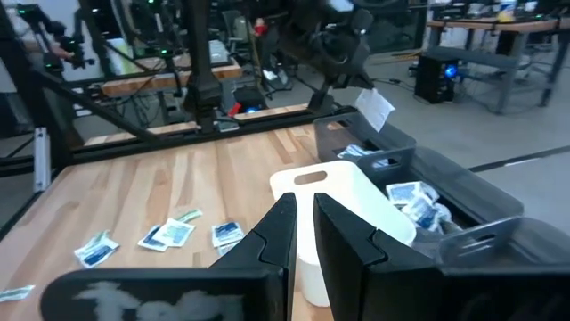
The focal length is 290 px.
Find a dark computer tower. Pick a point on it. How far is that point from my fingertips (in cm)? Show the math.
Where the fingertips would meet: pixel (312, 209), depth ≈ 10.9 cm
Dark computer tower: pixel (436, 74), depth ≈ 301.6 cm
Forward = object depth − fingertip depth = 301.6 − 10.9 = 290.7 cm
Right of the fingertips ≈ 159.8 cm
Down from the fingertips ≈ -91.9 cm
Distance = √(forward² + right² + down²) = √(290.7² + 159.8² + (-91.9)²) = 344.2 cm
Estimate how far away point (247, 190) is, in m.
0.559
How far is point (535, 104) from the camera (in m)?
2.879
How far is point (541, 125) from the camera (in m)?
2.485
